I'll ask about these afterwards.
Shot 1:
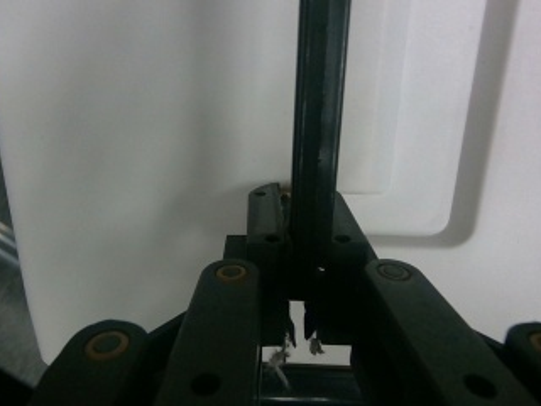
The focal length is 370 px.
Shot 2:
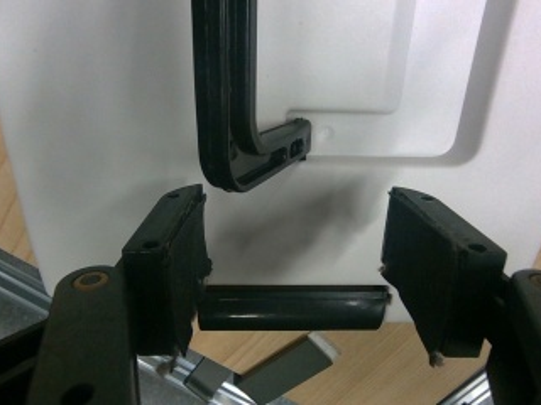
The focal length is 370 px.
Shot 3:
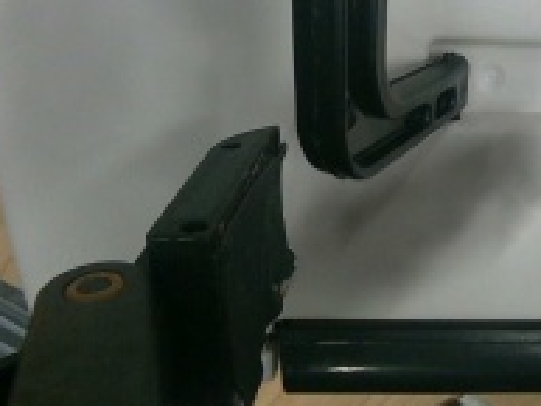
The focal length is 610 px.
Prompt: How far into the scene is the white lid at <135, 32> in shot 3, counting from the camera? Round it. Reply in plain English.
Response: I'd say 4 inches.

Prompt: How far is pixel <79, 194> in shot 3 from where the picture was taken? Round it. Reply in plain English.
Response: Pixel <79, 194> in shot 3 sits about 5 inches away.

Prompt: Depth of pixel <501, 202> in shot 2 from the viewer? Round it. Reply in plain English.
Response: 5 inches, roughly.

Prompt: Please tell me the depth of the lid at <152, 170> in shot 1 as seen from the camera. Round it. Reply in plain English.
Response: Depth: 7 inches.

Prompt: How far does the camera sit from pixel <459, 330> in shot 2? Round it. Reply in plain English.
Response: Close to 3 inches.

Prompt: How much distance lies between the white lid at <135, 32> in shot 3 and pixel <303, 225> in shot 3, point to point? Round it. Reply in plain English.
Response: Just about 2 inches.

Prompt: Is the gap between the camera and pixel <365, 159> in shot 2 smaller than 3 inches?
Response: No.

